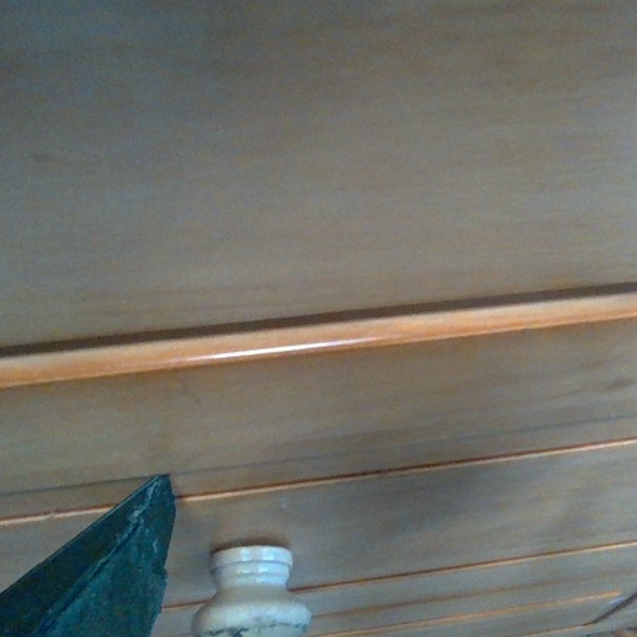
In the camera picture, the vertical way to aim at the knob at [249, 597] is down.
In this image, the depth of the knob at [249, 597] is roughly 11.3 cm.
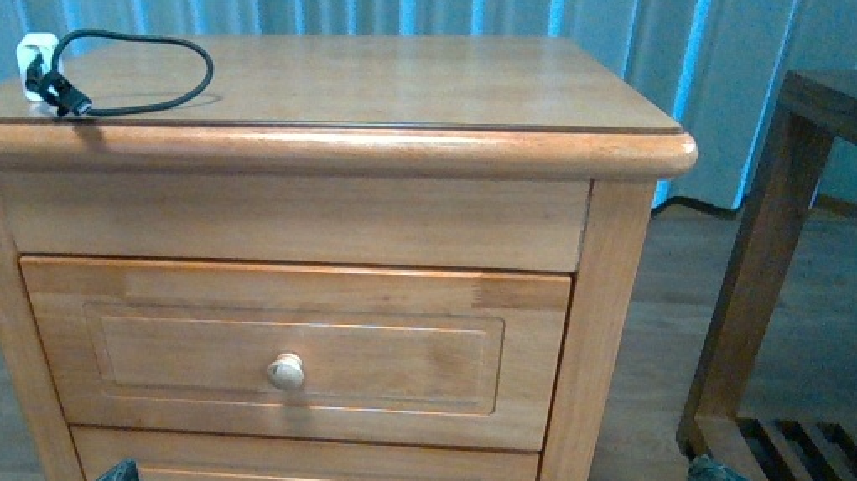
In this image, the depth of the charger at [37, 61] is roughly 40.3 cm.
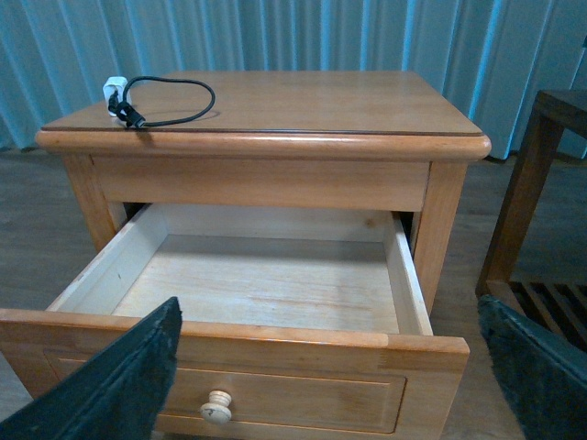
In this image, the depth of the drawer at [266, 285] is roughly 46.0 cm.
